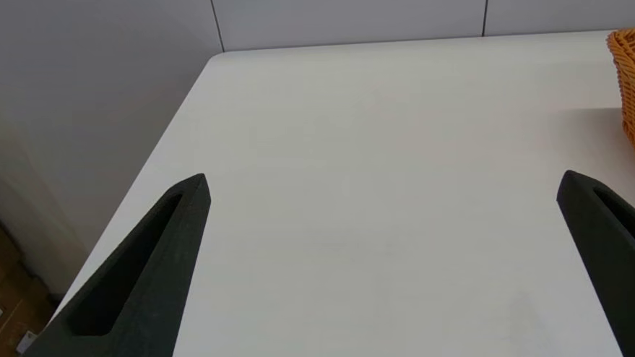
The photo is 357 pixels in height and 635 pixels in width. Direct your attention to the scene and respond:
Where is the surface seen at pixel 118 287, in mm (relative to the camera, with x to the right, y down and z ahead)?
(-37, 21, 90)

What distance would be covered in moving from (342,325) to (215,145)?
11.21 inches

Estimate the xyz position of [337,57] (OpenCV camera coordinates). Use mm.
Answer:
(30, -177, 698)

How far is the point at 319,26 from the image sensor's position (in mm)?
726

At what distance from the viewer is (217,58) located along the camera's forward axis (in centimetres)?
73.7

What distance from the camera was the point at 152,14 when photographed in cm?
73.7

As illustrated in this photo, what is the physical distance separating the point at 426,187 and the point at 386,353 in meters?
0.184

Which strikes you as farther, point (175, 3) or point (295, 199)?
point (175, 3)

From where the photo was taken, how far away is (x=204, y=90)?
0.653 meters

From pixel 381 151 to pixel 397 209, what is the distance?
0.097m

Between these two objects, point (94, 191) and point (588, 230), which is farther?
point (94, 191)

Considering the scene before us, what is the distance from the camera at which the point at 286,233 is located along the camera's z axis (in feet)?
1.354

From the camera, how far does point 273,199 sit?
0.452 m

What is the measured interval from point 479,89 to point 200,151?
0.349 metres

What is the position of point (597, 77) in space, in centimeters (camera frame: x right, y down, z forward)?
(36.4, -13.2, 58.3)

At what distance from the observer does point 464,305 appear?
0.330 m

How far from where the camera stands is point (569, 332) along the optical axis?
0.302 metres

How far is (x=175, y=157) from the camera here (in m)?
0.528

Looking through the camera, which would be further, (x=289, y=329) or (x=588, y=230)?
(x=289, y=329)

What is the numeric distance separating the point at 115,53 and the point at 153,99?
0.090 m

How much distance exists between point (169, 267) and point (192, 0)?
70.0cm

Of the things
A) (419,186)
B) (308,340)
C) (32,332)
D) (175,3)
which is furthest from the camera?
(32,332)

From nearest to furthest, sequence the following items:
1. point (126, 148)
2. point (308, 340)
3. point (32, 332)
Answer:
point (308, 340)
point (126, 148)
point (32, 332)
